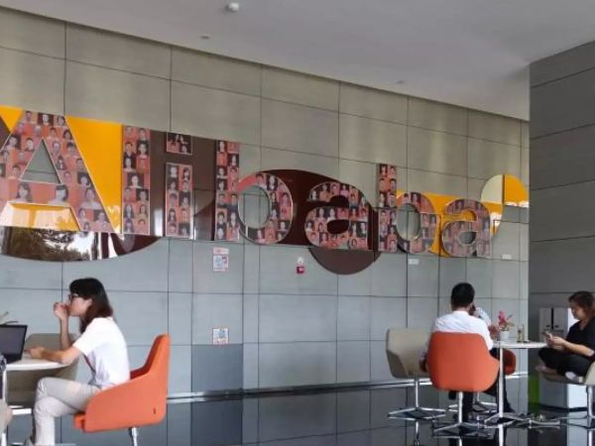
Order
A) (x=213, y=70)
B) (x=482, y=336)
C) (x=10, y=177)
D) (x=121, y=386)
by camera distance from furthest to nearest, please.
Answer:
(x=213, y=70) → (x=10, y=177) → (x=482, y=336) → (x=121, y=386)

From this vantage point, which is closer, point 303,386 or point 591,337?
point 591,337

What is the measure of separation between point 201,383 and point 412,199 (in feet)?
12.8

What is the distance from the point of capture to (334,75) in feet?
30.4

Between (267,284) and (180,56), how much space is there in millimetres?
2818

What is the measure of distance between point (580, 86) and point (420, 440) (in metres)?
4.49

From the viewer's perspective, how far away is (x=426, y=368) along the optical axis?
6.21 metres

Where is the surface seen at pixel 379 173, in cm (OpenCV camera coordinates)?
(107, -65, 978)

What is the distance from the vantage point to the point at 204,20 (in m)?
7.32

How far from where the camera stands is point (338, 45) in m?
8.16

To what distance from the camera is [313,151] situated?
9.21 metres

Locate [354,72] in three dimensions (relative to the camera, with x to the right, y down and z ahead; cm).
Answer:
(70, -186, 916)

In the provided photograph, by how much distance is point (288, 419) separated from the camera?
6716 mm

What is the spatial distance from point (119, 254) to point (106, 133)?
127cm

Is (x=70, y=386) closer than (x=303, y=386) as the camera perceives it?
Yes

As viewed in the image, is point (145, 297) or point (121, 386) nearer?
point (121, 386)

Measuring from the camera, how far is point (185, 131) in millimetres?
8122

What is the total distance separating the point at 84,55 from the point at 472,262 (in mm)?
6130

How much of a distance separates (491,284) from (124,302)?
5667 millimetres

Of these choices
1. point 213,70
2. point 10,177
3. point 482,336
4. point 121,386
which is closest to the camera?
point 121,386

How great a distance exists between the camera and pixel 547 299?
8307mm

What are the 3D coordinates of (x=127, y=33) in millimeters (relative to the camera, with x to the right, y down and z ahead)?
(-1791, -2002, 7631)

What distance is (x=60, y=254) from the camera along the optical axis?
718cm
